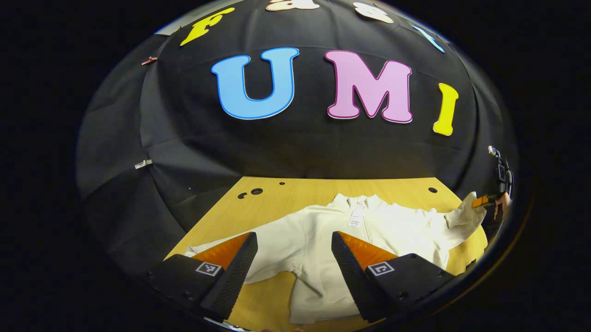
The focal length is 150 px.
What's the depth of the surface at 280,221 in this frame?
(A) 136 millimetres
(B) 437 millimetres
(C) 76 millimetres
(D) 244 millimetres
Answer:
B
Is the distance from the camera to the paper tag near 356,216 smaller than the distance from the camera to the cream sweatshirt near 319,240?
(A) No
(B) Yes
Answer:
A
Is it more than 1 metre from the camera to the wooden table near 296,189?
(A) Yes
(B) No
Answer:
B
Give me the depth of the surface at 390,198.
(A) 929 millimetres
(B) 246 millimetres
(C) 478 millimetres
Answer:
C
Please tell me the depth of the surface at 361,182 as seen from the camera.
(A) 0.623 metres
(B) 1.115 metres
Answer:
A
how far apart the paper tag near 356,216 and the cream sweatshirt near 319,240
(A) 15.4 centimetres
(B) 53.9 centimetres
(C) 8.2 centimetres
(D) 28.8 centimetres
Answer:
A
